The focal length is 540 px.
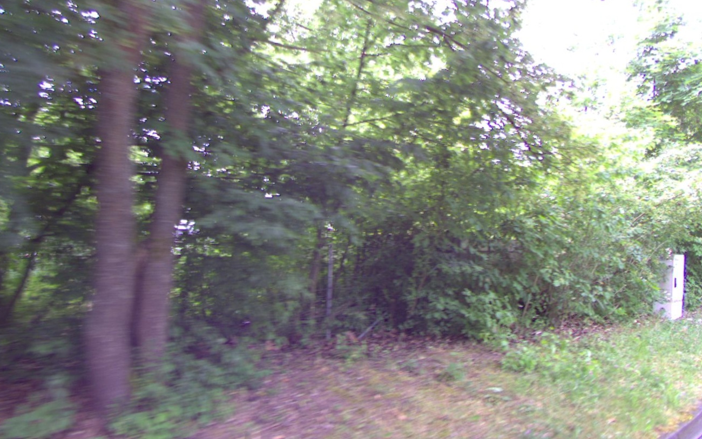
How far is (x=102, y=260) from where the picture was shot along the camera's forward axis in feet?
9.29

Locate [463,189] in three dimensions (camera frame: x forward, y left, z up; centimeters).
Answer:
(651, -129, 33)

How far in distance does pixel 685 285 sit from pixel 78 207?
433 inches

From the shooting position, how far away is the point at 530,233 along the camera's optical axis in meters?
6.87

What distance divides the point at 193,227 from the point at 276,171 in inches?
49.2

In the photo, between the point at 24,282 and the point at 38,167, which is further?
the point at 24,282

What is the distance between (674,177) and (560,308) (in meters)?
3.37

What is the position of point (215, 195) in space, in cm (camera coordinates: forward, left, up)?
(371, 96, 16)

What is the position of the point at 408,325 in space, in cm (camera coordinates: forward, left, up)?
(673, -70, -127)

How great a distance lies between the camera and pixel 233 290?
4970mm

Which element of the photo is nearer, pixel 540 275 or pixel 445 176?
pixel 445 176

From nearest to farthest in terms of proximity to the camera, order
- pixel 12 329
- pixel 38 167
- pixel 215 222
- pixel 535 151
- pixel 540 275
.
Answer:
pixel 38 167 < pixel 215 222 < pixel 12 329 < pixel 535 151 < pixel 540 275

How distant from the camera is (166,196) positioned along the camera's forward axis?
3363mm

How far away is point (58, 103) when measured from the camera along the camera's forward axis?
2995 millimetres

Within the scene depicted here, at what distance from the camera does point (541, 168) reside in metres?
6.53

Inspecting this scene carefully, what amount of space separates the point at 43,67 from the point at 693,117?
16236 millimetres

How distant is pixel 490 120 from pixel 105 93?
417 centimetres

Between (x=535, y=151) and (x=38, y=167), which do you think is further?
(x=535, y=151)

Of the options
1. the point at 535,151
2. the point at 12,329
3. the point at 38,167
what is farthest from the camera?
the point at 535,151

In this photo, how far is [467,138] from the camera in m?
6.22

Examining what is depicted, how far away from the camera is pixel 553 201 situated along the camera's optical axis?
303 inches

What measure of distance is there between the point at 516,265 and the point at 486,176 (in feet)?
6.39

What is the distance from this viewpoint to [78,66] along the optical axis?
2.30m
